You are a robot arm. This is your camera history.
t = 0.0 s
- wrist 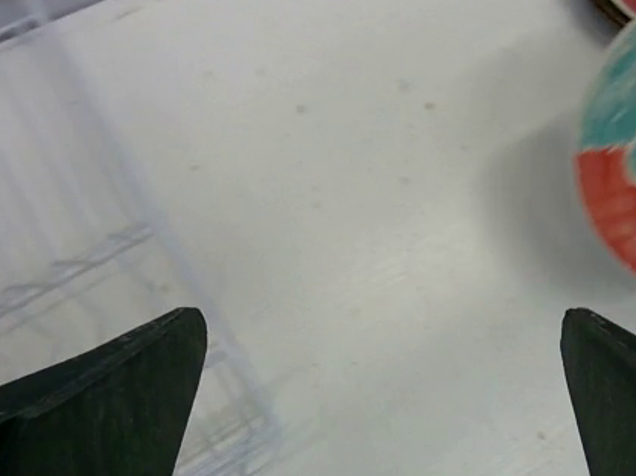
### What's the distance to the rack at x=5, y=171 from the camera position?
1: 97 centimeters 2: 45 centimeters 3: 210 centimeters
2: 45 centimeters

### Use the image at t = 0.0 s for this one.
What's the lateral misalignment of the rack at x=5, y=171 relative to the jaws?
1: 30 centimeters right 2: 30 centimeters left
2: 30 centimeters left

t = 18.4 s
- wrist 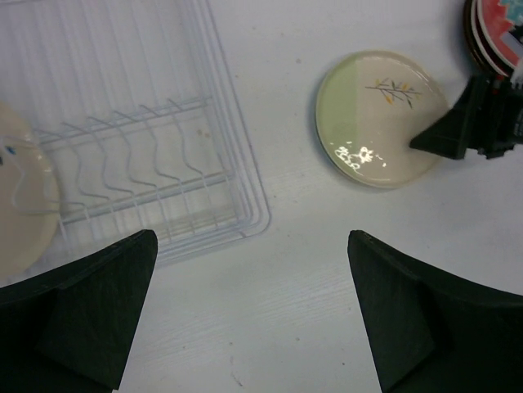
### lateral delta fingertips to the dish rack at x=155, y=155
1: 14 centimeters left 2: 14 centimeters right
1: 14 centimeters left

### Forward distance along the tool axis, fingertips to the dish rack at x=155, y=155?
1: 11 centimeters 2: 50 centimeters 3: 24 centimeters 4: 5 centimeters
3: 24 centimeters

